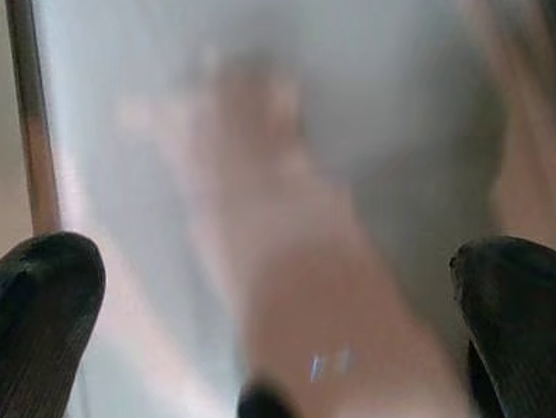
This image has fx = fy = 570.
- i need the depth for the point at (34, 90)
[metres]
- Around 0.634 m
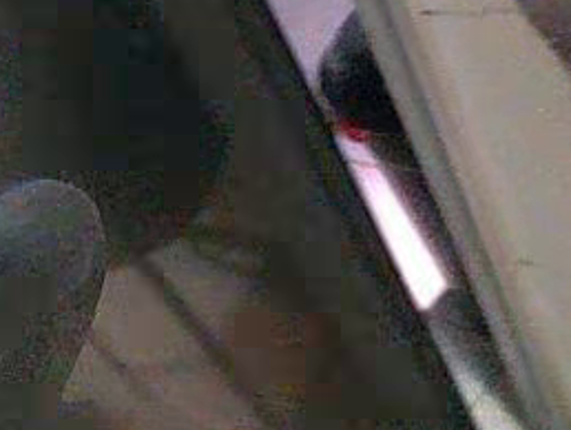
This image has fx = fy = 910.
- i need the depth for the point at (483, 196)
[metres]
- Around 0.654 m
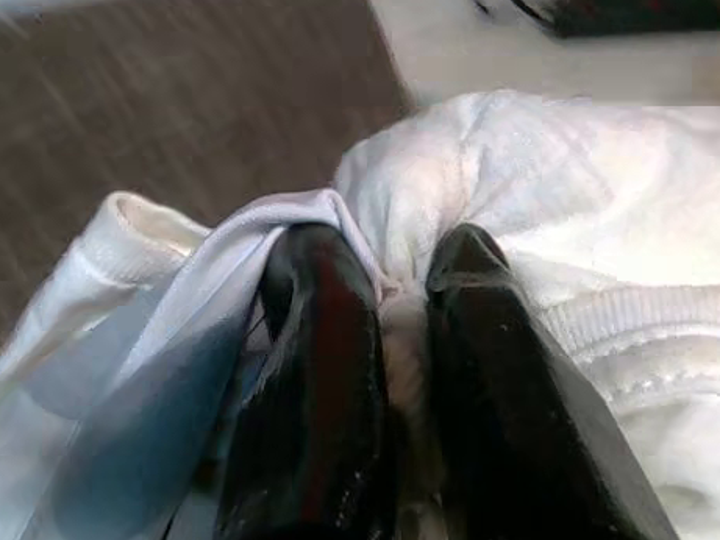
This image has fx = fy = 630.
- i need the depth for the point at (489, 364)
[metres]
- Around 0.066 m
